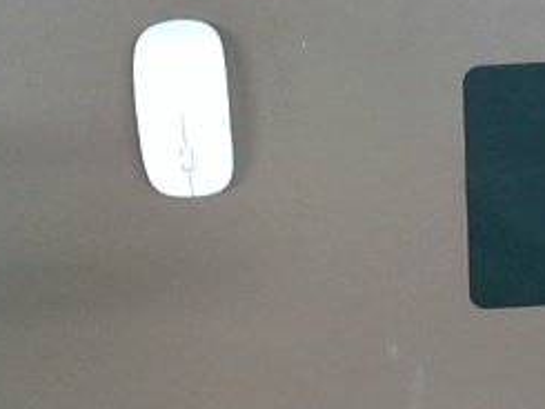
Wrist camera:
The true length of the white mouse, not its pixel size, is 113 mm.
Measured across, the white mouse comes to 60 mm.
